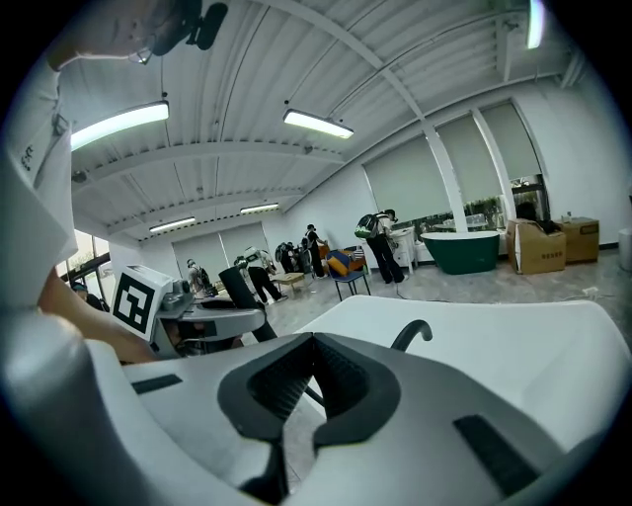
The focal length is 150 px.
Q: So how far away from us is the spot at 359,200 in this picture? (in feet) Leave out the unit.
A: 10.7
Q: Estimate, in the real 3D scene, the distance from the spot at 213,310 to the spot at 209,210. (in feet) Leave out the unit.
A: 14.1
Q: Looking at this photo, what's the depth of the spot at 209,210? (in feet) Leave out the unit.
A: 10.8
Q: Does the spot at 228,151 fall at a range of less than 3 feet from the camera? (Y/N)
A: N.
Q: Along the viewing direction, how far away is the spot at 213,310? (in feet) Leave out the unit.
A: 0.5
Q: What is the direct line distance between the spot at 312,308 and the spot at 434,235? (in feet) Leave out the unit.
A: 7.4
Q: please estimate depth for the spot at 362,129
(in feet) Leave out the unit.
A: 7.0
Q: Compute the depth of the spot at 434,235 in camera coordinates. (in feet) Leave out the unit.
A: 6.5
